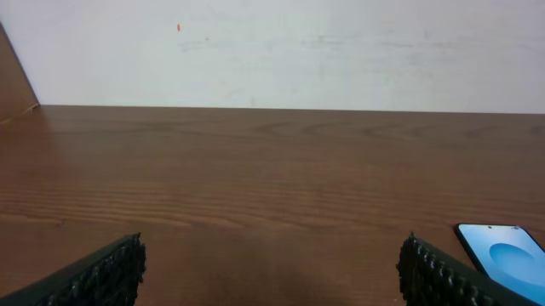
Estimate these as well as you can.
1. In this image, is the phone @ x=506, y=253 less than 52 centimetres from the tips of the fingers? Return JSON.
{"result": true}
